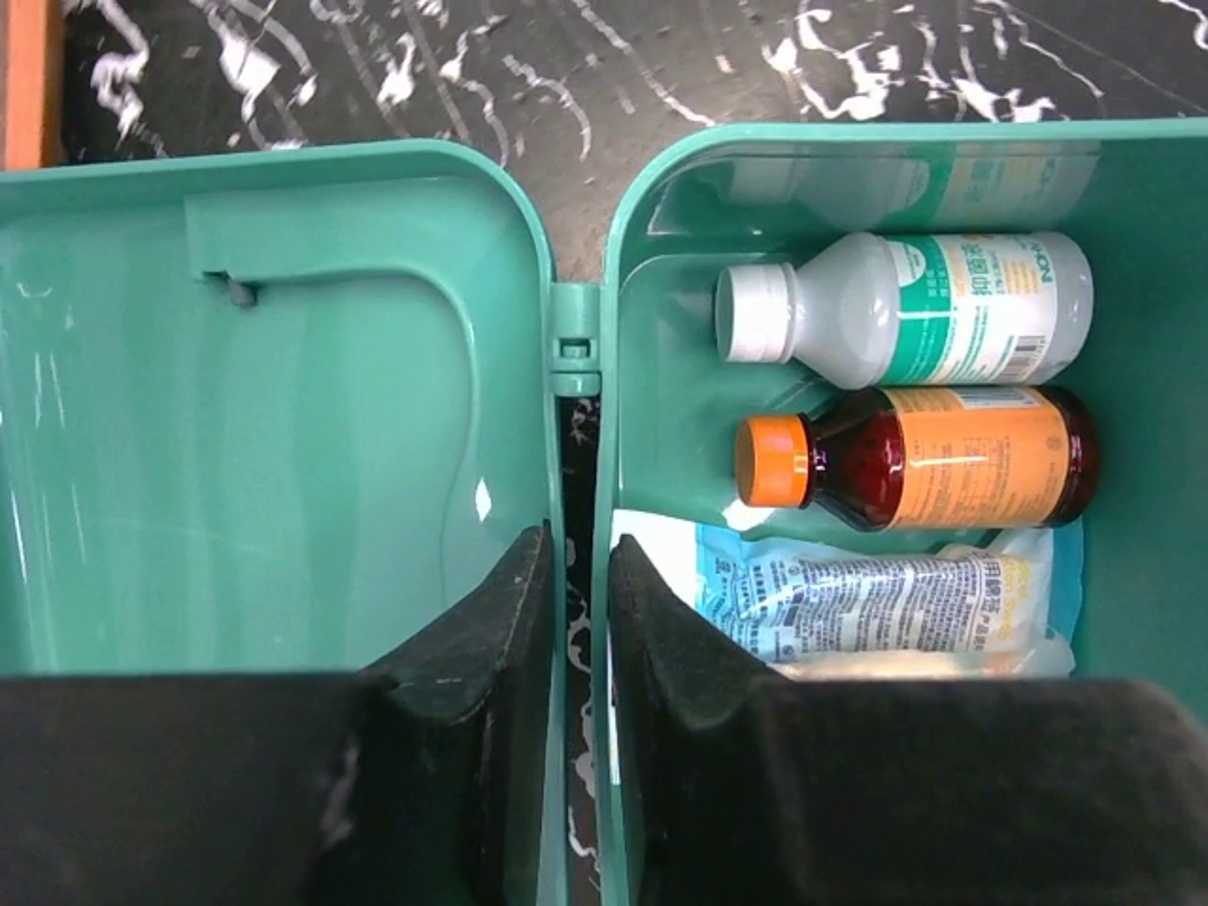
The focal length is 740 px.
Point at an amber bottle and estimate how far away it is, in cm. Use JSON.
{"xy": [927, 459], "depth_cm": 20.5}
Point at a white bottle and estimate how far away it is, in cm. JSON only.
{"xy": [906, 314], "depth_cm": 19.6}
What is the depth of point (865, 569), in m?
0.23
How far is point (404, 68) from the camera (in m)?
0.23
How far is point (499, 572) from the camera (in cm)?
11.7
